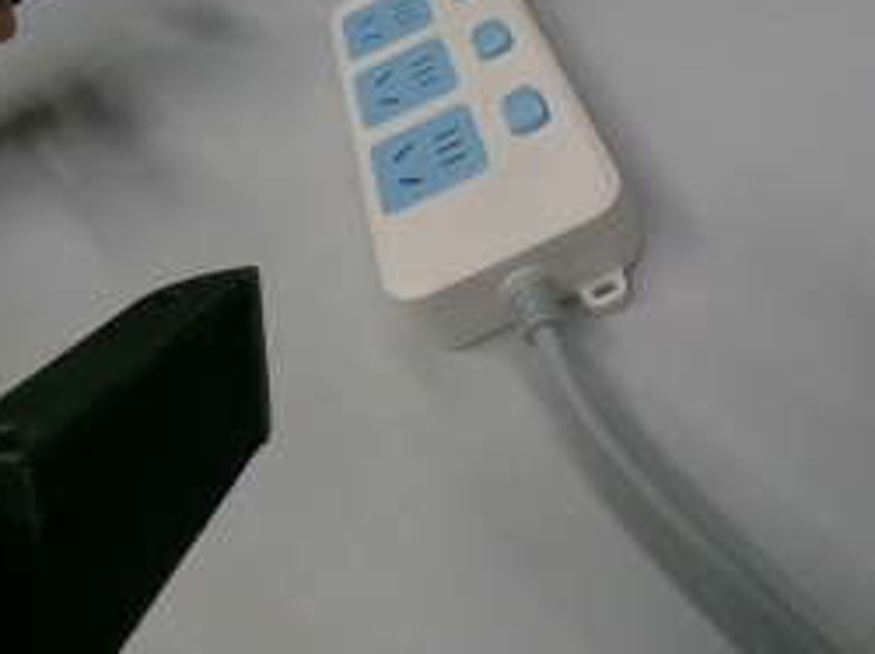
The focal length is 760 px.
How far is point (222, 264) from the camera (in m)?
0.279
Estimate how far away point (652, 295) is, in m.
0.212
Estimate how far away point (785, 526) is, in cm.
16.5
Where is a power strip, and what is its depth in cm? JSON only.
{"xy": [498, 204], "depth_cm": 20.9}
